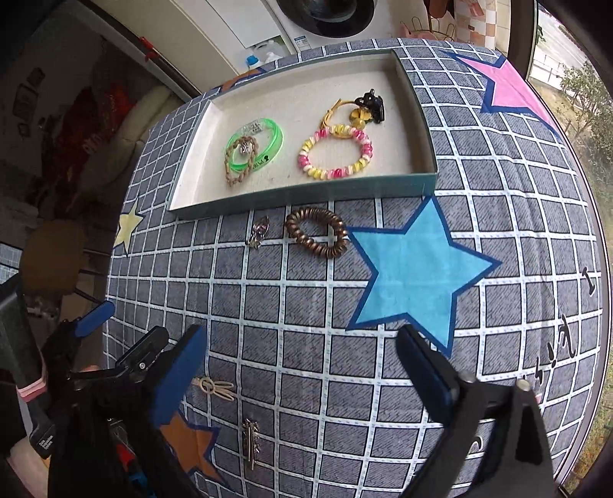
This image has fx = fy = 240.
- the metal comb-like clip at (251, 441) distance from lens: 18.3 cm
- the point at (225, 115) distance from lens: 31.7 cm
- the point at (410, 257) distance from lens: 17.6 cm
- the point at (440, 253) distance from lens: 16.7 cm
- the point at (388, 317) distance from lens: 17.3 cm
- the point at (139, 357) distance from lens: 13.5 cm
